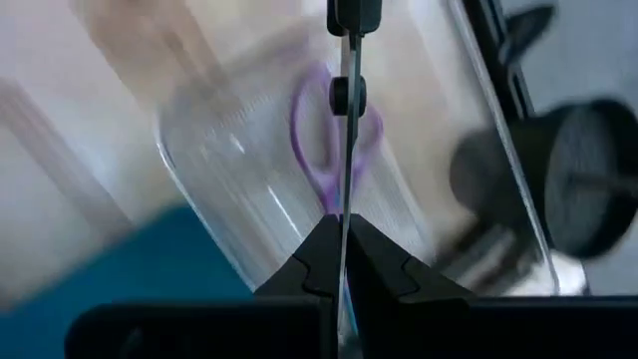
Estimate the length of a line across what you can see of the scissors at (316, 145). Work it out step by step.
Actual span ≈ 9.5 cm
Opposite edges: (316, 64), (316, 191)
Span in the image = 191 - 64 = 127 px
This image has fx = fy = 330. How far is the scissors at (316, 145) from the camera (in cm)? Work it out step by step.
Depth = focal length · actual span / span in the image = 330 · 9.5 / 127 = 24.7 cm
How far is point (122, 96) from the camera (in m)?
0.20
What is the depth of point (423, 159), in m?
0.29
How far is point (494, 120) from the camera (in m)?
0.32
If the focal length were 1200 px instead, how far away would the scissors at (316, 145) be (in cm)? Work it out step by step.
Depth = focal length · actual span / span in the image = 1200 · 9.5 / 127 = 89.8 cm
